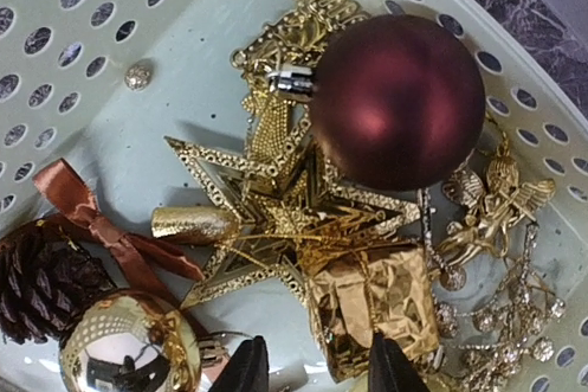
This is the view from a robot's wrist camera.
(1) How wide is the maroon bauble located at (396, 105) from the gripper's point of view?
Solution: 0.045m
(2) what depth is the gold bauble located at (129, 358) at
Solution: 0.102m
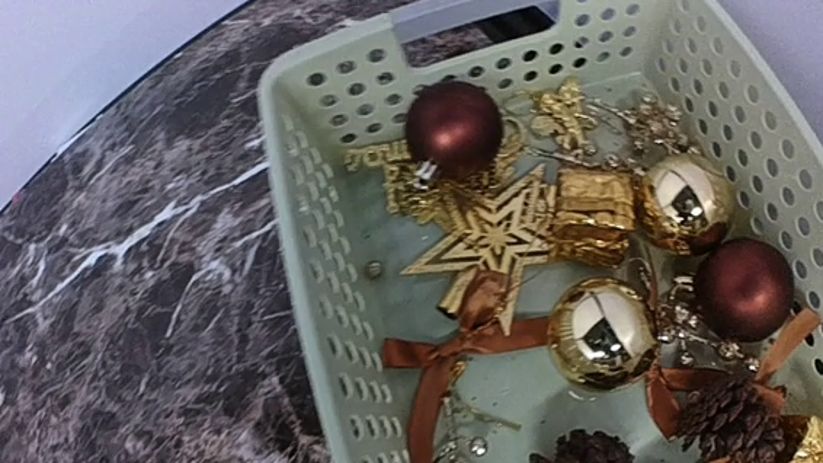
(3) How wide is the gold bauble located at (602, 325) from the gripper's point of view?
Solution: 0.044m
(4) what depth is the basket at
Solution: 0.224m
